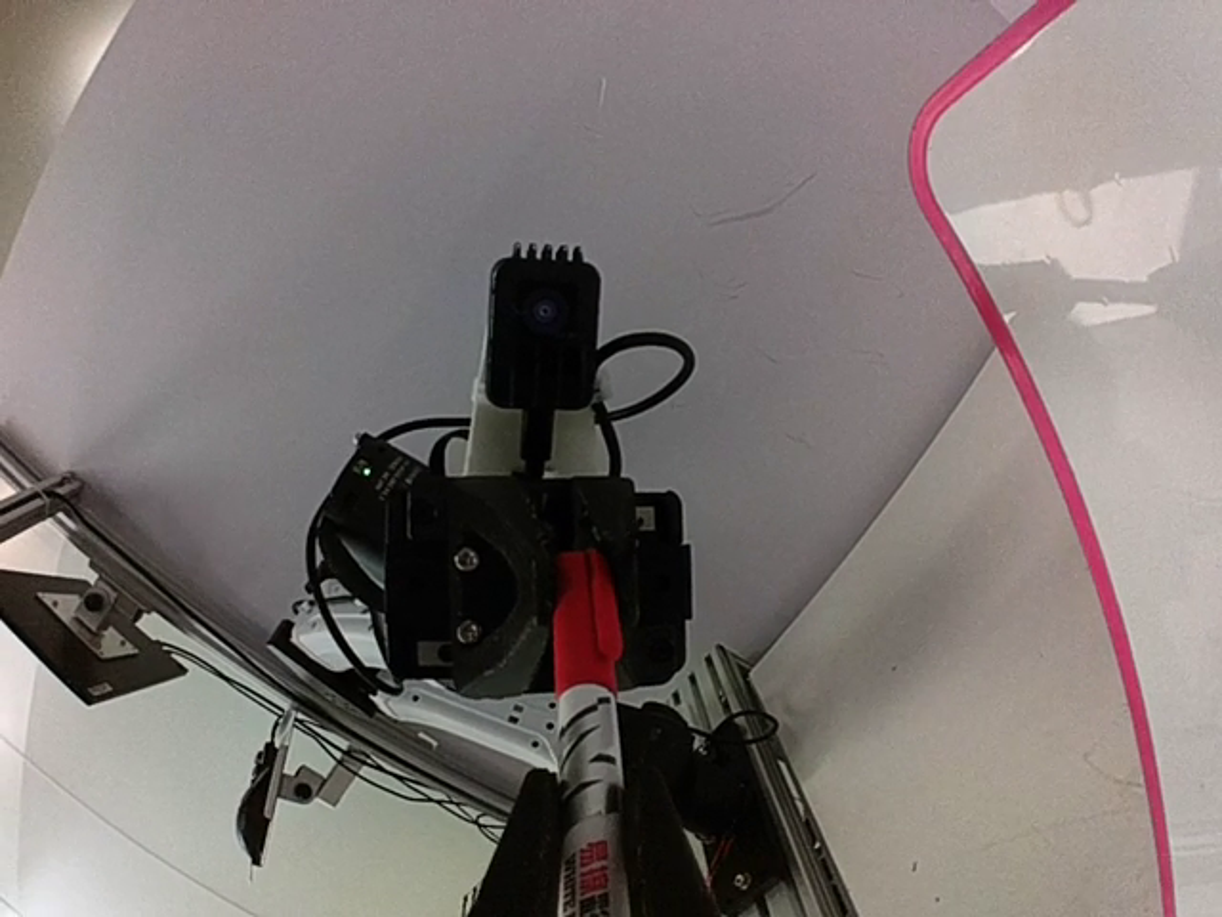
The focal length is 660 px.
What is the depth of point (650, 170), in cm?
55.9
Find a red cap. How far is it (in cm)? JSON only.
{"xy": [585, 619], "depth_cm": 12.5}
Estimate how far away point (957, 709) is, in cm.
38.7
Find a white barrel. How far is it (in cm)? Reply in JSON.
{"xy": [596, 822], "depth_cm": 8.3}
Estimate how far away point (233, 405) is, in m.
0.595
